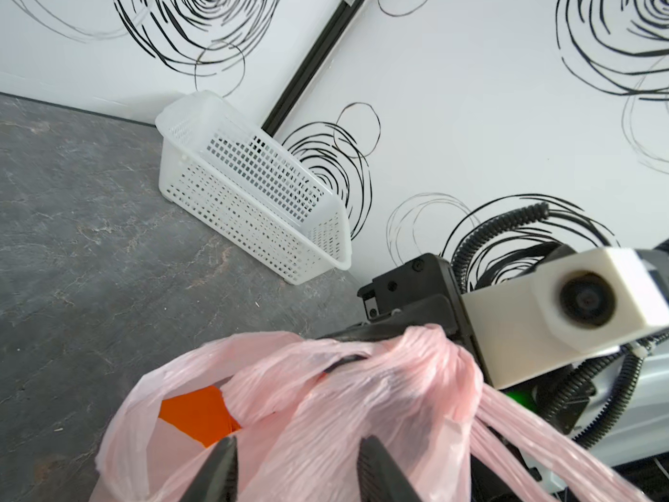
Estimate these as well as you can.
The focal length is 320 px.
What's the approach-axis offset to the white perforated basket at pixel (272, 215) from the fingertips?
That'd be 382 millimetres.
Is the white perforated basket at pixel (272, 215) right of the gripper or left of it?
I'd say left.
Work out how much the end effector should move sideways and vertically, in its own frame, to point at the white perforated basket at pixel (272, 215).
Move 34 millimetres left and 67 millimetres down.
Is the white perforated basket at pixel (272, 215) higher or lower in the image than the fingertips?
In the image, the white perforated basket at pixel (272, 215) appears higher than the fingertips.
